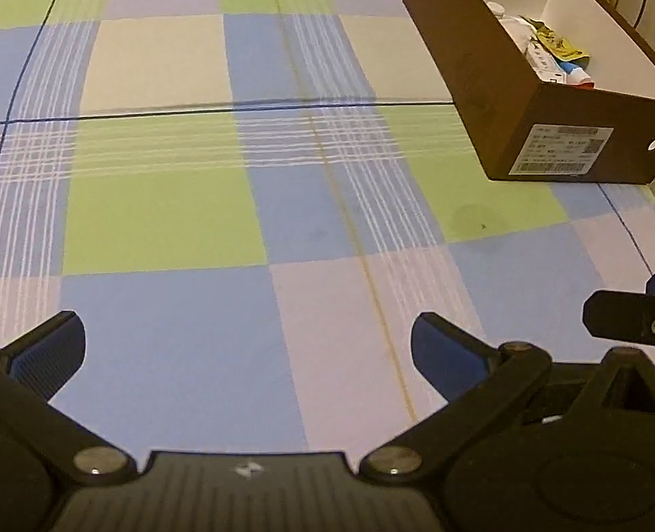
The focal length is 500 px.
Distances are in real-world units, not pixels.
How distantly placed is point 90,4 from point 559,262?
23.31 inches

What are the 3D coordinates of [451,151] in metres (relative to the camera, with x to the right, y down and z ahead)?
(0.123, -0.108, 0.473)

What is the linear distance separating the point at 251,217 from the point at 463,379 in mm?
293

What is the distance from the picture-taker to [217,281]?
13.63 inches

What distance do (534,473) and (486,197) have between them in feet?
1.353

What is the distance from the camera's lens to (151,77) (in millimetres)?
451

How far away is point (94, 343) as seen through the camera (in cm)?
29.9

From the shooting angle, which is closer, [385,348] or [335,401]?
[335,401]

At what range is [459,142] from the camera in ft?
1.589

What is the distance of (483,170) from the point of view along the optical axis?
467 mm

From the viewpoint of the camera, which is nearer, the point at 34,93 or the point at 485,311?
the point at 485,311

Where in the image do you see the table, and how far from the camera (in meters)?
[160,231], 0.358 meters

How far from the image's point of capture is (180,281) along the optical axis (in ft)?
1.112

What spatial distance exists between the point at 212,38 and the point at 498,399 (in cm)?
52.4

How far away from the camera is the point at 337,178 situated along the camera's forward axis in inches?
16.67

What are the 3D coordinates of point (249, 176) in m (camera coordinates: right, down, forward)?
(-0.064, -0.074, 0.406)

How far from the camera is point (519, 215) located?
441 mm
